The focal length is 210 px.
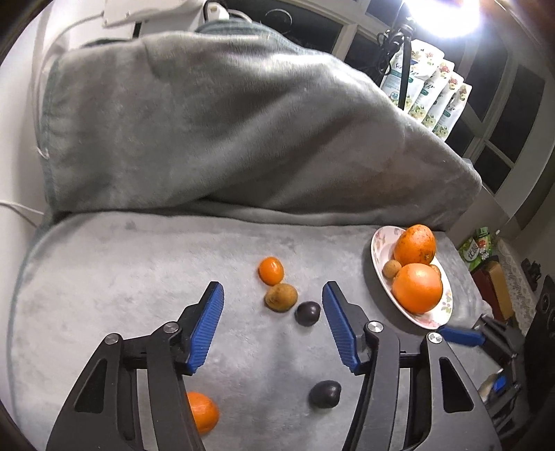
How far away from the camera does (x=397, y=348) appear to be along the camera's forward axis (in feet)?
0.197

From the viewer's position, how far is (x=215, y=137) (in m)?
0.181

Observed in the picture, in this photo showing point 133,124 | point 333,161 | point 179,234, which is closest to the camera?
point 133,124

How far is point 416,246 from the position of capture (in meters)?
0.247

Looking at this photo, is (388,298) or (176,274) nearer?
(176,274)

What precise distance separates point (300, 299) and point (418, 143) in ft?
0.877

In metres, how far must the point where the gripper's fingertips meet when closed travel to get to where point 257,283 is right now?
0.083

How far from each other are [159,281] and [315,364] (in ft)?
0.541

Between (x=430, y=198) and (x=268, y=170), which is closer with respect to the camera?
(x=268, y=170)

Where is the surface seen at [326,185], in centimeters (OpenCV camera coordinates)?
(6.7, -5.8, 26.3)

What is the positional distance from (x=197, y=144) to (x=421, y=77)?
498 mm

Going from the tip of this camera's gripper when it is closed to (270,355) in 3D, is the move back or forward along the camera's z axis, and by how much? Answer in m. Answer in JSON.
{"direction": "forward", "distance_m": 0.033}

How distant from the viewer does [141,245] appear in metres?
0.193

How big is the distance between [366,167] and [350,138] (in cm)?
4.5

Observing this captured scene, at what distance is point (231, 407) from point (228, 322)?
0.077 m

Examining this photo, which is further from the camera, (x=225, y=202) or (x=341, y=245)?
(x=341, y=245)

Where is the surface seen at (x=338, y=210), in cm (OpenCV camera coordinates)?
(9.9, -3.1, 31.2)

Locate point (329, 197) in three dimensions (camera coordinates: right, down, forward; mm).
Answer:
(77, -45, 284)

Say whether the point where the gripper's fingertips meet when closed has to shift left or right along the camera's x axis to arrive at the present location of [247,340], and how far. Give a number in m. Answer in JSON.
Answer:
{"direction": "left", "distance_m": 0.023}

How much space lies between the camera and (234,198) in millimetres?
262

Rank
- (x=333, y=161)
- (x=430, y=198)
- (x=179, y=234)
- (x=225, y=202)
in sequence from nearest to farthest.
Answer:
(x=179, y=234)
(x=333, y=161)
(x=225, y=202)
(x=430, y=198)

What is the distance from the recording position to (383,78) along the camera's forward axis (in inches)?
14.25

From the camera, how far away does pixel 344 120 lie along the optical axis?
0.202 meters

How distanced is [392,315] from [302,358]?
13.8 centimetres

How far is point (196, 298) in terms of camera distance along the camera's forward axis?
0.179m

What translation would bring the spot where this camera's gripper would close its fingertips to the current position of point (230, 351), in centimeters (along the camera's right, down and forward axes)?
(-3.6, 6.7, 2.6)

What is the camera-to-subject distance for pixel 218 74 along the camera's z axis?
134 millimetres
